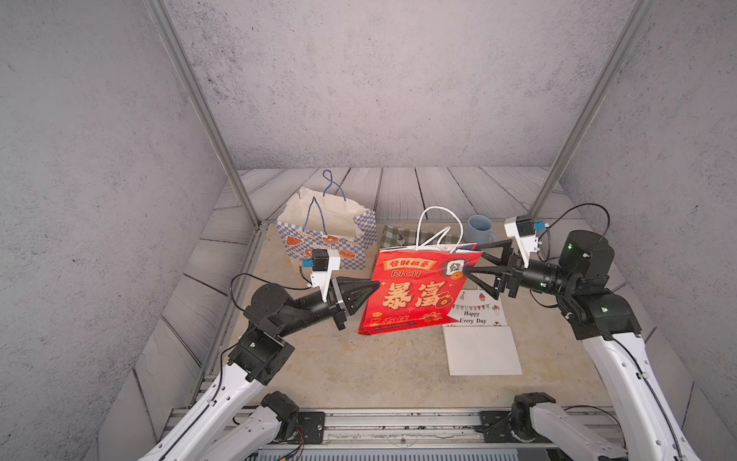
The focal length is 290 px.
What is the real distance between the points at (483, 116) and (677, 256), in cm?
62.0
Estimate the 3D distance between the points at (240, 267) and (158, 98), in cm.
62.1
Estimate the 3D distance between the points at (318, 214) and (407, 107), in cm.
45.2
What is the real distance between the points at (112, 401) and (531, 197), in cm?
140.8
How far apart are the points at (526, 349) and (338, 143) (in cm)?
90.1
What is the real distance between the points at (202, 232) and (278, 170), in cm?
35.0
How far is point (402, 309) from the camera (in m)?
0.62
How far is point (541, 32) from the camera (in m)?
0.77
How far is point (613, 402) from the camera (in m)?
0.42
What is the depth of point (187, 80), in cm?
81.7
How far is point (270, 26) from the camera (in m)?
0.76
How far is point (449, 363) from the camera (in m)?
0.85
